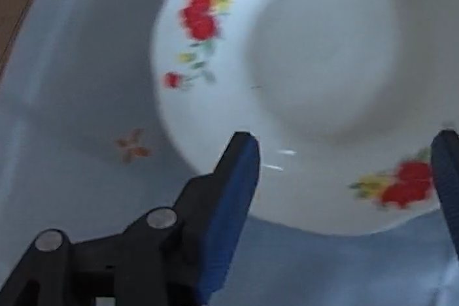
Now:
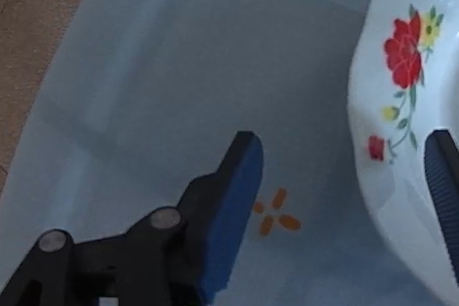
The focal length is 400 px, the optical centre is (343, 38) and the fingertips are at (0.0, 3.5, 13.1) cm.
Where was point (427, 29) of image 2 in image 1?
out of view
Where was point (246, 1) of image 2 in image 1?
[116, 5]
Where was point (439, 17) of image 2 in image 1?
out of view
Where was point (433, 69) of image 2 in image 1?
[232, 28]
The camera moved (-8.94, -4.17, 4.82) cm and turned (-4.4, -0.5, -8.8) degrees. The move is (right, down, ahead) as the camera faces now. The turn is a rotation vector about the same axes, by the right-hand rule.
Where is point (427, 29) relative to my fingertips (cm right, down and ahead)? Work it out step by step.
Match in image 1: out of view, so can't triangulate
Depth by eye: about 15.1 cm
Right of the camera = (x - centre x) * depth / focal length = (427 - 343) * 15.1 / 400 = 3.2 cm
Down from the camera = (y - centre y) * depth / focal length = (29 - 38) * 15.1 / 400 = -0.3 cm
From the fingertips = (right, down, depth) - fingertips = (3.2, -0.3, 15.1) - (0.0, 3.5, 13.1) = (3.2, -3.8, 2.0) cm
Would the fingertips close on that exact spot? no
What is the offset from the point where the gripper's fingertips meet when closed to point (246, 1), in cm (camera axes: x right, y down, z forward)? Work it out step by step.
Match in image 1: (116, 5)
Lens distortion: too large to triangulate
Depth by eye: about 16.6 cm
Right of the camera = (x - centre x) * depth / focal length = (246 - 343) * 16.6 / 400 = -4.0 cm
Down from the camera = (y - centre y) * depth / focal length = (1 - 38) * 16.6 / 400 = -1.5 cm
From the fingertips = (right, down, depth) - fingertips = (-4.0, -1.5, 16.6) - (0.0, 3.5, 13.1) = (-4.0, -5.0, 3.5) cm
Would the fingertips close on that exact spot? no
